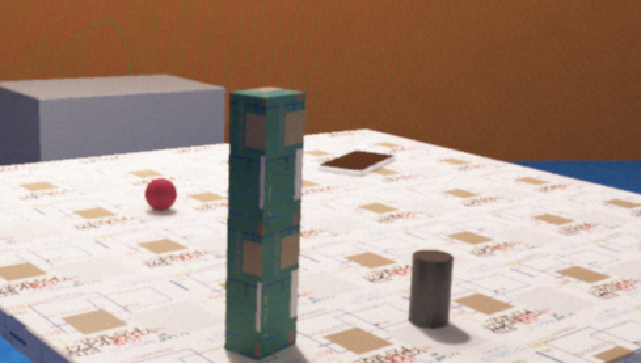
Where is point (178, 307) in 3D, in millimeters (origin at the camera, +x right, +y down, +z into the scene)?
(-126, 112, 850)

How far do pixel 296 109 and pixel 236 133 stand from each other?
1.95 inches

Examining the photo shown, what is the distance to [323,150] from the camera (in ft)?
5.201

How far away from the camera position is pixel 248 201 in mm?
721

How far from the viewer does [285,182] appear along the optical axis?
0.730m

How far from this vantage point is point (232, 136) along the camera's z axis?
0.720 m

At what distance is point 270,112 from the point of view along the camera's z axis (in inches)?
27.60

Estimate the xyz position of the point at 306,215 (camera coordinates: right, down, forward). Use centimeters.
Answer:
(-1.8, 4.2, 117.2)

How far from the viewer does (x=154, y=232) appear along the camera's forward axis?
107.4 cm

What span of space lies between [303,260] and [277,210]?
0.909 ft

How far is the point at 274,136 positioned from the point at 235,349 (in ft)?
0.572

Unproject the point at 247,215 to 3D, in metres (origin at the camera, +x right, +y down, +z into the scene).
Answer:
(-0.056, 0.026, 0.724)

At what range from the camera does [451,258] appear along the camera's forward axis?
2.684ft

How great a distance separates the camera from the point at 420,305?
0.820 meters

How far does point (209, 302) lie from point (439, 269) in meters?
0.213

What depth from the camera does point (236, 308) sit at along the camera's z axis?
74.6 cm
